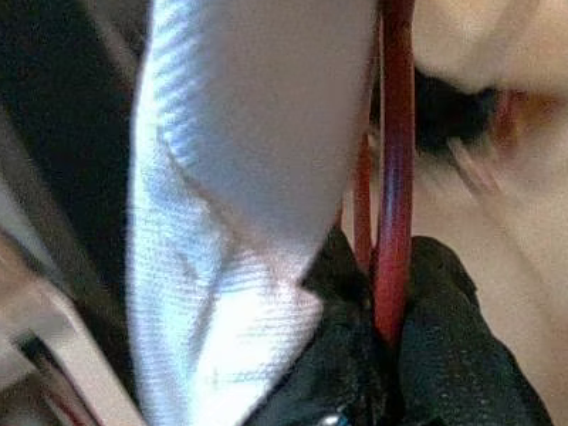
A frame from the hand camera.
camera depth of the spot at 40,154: 0.905 m
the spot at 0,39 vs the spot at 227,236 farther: the spot at 0,39
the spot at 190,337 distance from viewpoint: 0.071 m
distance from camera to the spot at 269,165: 0.066 m
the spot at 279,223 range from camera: 0.069 m
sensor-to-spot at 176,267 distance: 0.069 m
